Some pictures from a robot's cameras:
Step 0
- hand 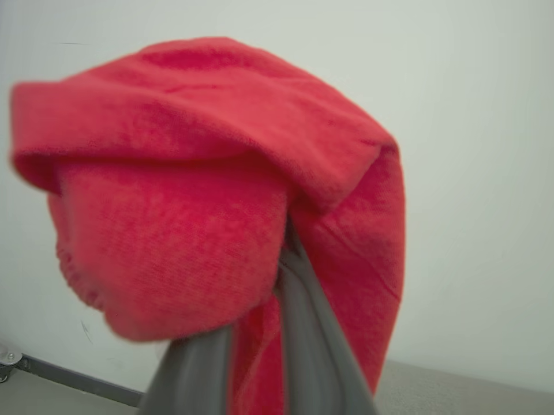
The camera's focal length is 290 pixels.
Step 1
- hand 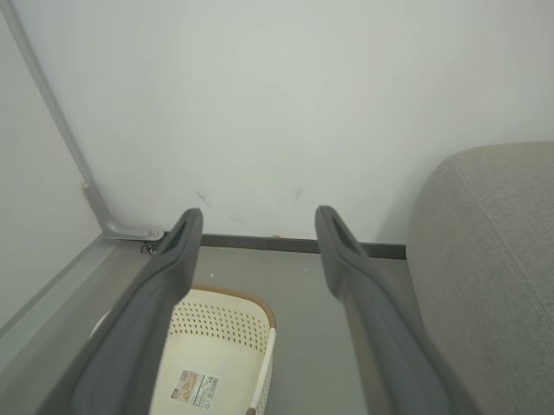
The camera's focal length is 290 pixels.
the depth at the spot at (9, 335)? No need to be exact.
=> The depth is 22 in.
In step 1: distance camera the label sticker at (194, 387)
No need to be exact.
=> I'd estimate 20 in.
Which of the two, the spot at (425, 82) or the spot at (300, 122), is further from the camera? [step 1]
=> My answer is the spot at (300, 122).
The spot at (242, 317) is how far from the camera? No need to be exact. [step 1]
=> It's roughly 21 in from the lens.
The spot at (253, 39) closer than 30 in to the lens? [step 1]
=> yes
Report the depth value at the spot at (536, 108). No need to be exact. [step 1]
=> Roughly 19 in.
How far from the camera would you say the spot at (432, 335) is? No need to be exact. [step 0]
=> I'd estimate 24 in.
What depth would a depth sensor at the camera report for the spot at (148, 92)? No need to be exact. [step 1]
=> Around 24 in.
